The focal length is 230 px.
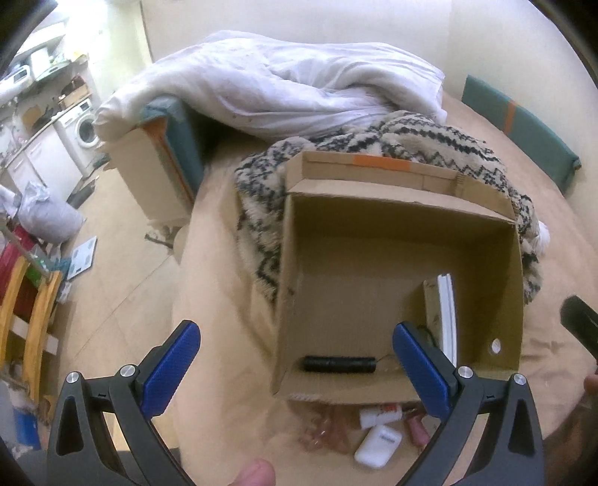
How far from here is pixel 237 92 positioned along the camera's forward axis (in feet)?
1.182

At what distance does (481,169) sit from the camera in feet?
1.121

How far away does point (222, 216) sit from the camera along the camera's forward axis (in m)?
0.412

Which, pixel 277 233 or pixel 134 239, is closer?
pixel 277 233

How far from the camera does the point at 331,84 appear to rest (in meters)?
0.529

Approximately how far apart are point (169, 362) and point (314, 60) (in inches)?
32.12

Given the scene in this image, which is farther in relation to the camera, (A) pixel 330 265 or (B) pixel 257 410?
(A) pixel 330 265

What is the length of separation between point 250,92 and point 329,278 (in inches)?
15.20

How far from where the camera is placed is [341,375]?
0.240m

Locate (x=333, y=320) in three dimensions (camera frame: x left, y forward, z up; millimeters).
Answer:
(-47, 277, -82)

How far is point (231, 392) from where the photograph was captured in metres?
0.241

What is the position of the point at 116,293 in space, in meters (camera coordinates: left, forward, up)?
(0.869, 0.850, -0.186)

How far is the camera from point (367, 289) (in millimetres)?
286

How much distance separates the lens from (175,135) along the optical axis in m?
0.367

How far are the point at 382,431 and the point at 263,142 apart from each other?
2.076ft

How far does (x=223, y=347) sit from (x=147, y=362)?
22.7 cm

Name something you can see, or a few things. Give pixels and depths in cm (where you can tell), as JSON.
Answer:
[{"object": "black cylinder", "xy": [338, 363], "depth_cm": 25.0}, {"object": "open cardboard box", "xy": [518, 299]}, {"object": "bed", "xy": [221, 299], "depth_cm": 31.5}]

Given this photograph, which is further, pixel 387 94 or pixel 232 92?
pixel 387 94
